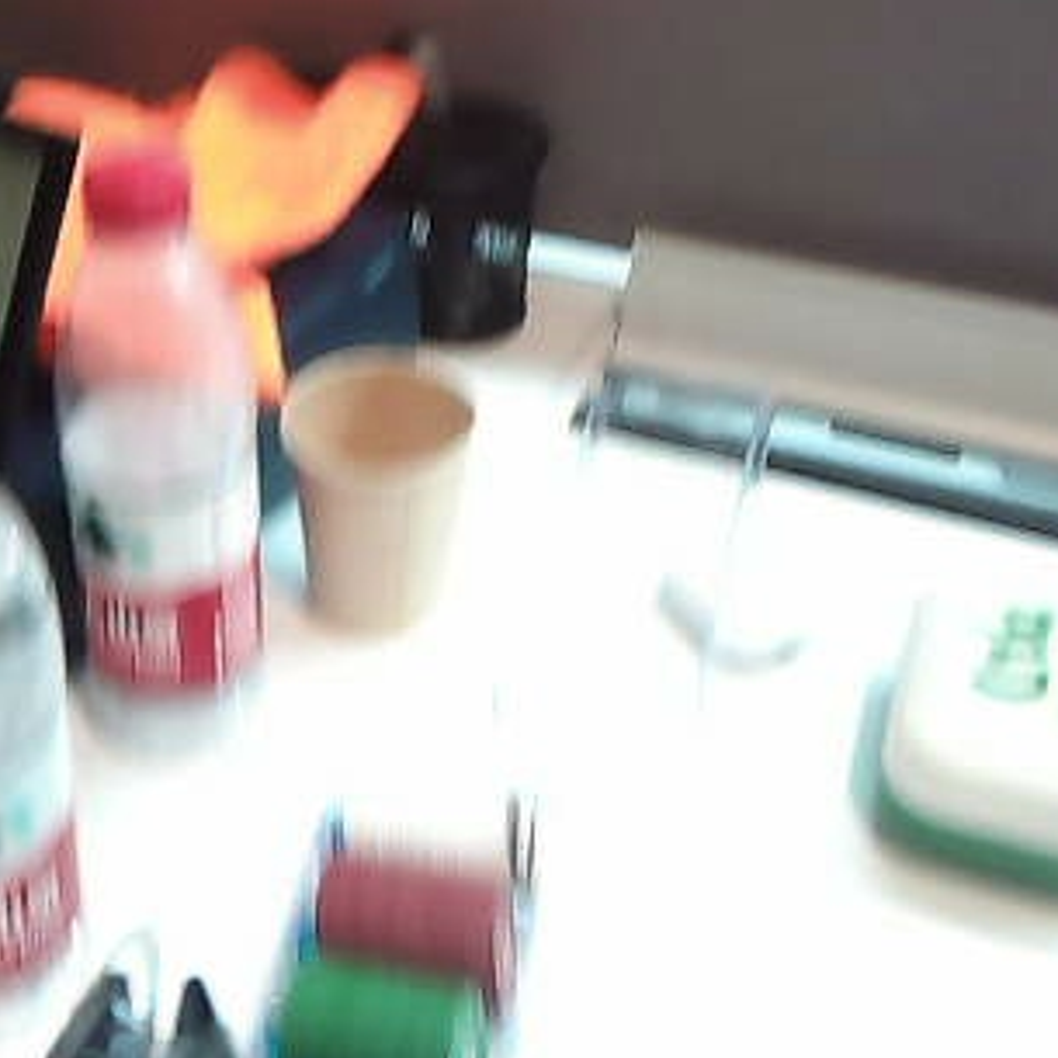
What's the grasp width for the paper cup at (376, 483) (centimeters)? Maybe 6.1 centimeters.
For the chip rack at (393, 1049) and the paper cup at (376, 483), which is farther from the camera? My answer is the paper cup.
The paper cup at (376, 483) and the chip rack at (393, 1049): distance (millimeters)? roughly 196 millimeters
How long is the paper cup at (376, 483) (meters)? It's about 0.112 meters long.
